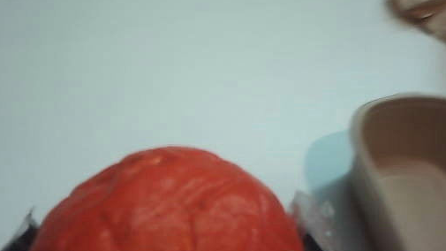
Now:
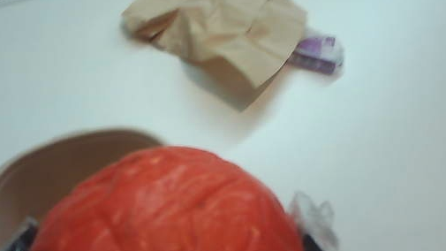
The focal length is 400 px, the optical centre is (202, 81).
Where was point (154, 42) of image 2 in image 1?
[423, 25]
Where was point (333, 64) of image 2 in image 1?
out of view
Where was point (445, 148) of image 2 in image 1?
out of view
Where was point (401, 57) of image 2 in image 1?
out of view
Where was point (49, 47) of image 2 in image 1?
[322, 8]
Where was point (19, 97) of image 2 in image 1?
[309, 49]
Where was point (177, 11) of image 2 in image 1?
out of view
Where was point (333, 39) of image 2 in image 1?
out of view
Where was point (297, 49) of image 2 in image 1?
out of view
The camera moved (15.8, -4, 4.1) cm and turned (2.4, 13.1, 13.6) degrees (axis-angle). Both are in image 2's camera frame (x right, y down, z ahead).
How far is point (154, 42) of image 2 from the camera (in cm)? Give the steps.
Same point in image 1: (423, 25)
Lens distortion: small
Without the rotation = (423, 25) rotated by (-2.4, -13.1, -13.6) degrees = (300, 11)
Parallax in x = 300 - 154 = 146 px
Pixels from centre = 300 - 202 = 98 px
Depth = (focal length * move right - pixels from centre * move ahead) / parallax = (400 * 15.8 - 98 * 4.1) / 146 = (6320 - 401.8) / 146 = 5918.2 / 146 = 40.5 cm
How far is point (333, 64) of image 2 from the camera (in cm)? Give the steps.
Same point in image 1: out of view, so can't triangulate
Estimated depth: about 40.8 cm
